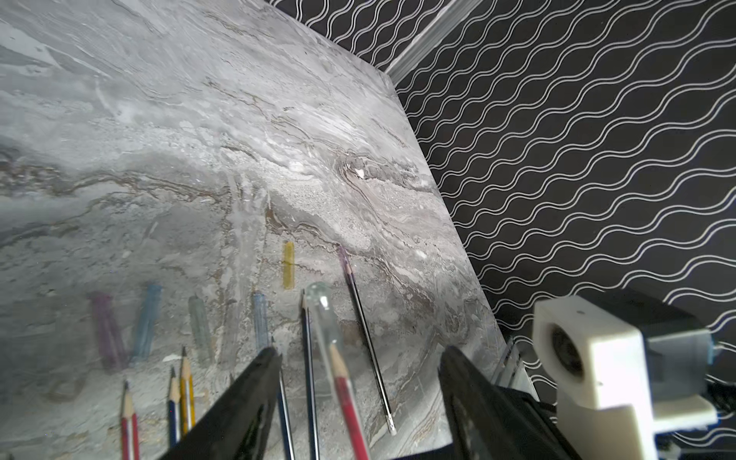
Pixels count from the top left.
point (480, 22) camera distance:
0.600 meters
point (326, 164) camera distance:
0.373 meters
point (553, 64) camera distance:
0.512 meters
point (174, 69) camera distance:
0.264 meters
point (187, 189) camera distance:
0.227 meters
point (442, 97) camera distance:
0.670 meters
